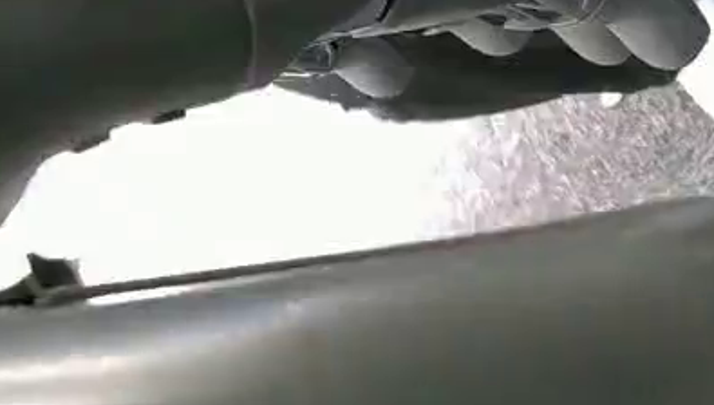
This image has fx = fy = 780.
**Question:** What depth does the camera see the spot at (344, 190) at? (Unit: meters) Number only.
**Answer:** 1.83

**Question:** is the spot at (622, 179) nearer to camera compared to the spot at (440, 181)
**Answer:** yep

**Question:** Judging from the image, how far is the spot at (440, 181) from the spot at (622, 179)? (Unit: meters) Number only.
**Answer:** 0.51

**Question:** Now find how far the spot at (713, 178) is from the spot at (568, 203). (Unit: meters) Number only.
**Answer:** 0.26

